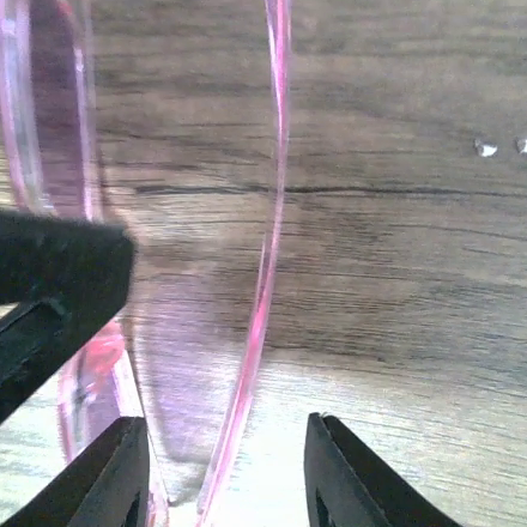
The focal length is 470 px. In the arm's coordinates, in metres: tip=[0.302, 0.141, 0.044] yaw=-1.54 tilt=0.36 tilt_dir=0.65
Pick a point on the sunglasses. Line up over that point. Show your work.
Sunglasses: pixel (262, 286)
Spot straight below the gripper: (249, 387)
Error right in the picture ≈ 0.003 m
Error up in the picture ≈ 0.027 m
Picture right, in the arm's axes = (cos(yaw), sin(yaw)) = (cos(-1.54), sin(-1.54)) = (0.031, -1.000)
Picture up, in the arm's axes = (-sin(yaw), cos(yaw)) = (1.000, 0.031)
Move = error right · picture right + error up · picture up = 0.003 · (0.031, -1.000) + 0.027 · (1.000, 0.031) = (0.027, -0.002) m
Goal = tip + move = (0.302, 0.141) + (0.027, -0.002) = (0.329, 0.139) m
Distance to move = √(0.027² + (-0.002)²) = 0.027 m
Already lined up (within 0.02 m)? 0.027 ≥ 0.02, so no
